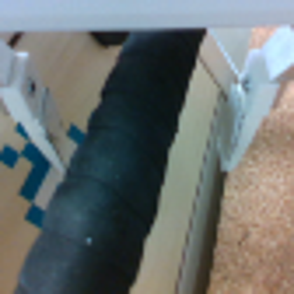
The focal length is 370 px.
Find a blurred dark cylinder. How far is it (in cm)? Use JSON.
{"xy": [113, 194], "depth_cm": 10.8}
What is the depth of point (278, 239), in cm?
23.3
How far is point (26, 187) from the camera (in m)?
0.17
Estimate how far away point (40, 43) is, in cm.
19.1
